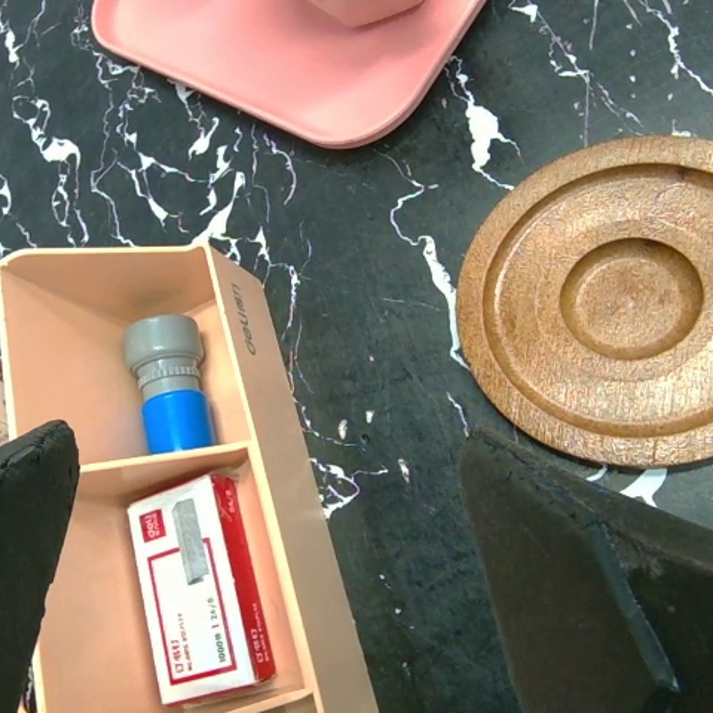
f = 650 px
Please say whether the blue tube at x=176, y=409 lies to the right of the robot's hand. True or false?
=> False
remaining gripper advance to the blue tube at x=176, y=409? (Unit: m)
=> Approx. 0.07 m
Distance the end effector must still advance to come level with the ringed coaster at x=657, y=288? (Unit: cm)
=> Approx. 7 cm
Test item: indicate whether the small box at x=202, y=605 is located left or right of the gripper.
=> Left
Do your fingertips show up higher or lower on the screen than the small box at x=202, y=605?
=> Higher
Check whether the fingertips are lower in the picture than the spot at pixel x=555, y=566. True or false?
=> False
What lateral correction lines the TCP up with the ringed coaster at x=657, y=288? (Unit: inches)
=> Right: 5 in
